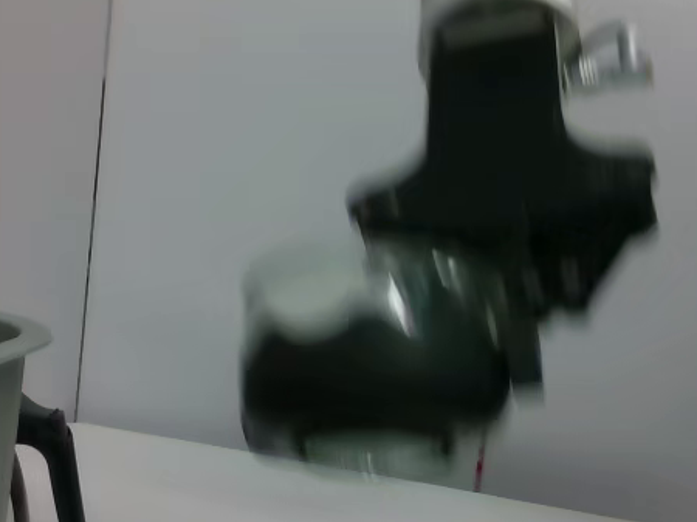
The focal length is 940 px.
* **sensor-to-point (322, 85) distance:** 85 centimetres
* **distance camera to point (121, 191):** 87 centimetres
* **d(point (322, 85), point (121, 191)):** 21 centimetres
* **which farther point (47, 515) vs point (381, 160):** point (381, 160)
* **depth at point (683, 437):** 85 centimetres
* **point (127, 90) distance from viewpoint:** 87 centimetres
